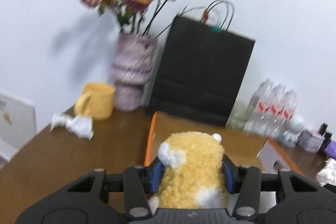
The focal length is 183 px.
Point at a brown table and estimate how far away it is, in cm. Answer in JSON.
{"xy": [59, 158], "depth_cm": 27.5}
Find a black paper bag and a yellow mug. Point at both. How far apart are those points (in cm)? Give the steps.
Black paper bag: pixel (201, 72), depth ~ 53.0 cm
Yellow mug: pixel (96, 102), depth ~ 42.8 cm
Difference across the image ~ 29.0 cm
Depth difference = 53.0 - 42.8 = 10.2 cm
Total distance = sqrt(difference across the image**2 + depth difference**2) = sqrt(29.0**2 + 10.2**2) = 30.7 cm
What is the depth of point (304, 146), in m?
0.731
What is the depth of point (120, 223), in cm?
5.0
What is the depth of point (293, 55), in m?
0.636
